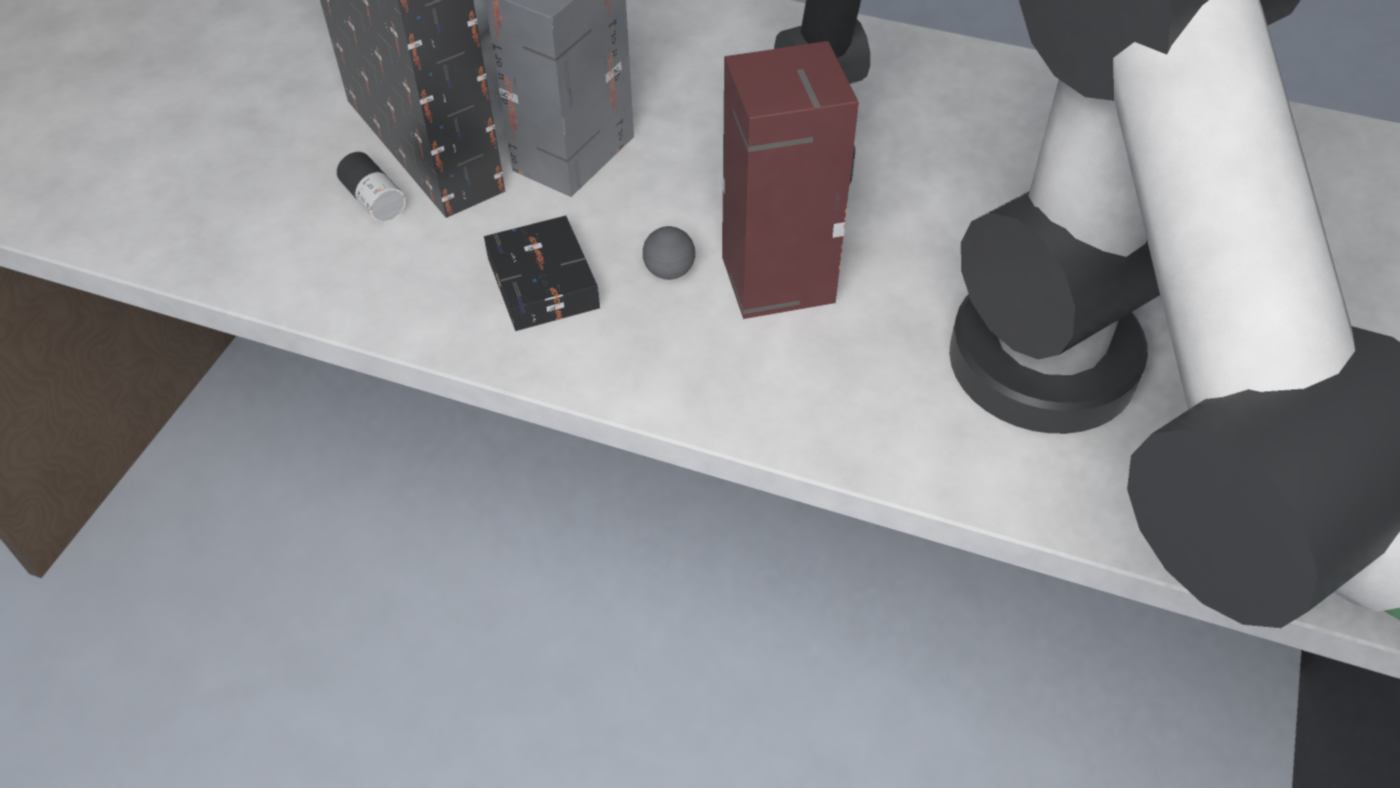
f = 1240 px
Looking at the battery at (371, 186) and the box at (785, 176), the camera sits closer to the box.
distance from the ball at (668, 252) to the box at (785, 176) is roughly 14 cm
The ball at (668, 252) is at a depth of 98 cm.
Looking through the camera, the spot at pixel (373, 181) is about 104 cm away.
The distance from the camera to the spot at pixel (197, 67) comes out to 119 cm.
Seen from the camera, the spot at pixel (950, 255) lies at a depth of 103 cm.
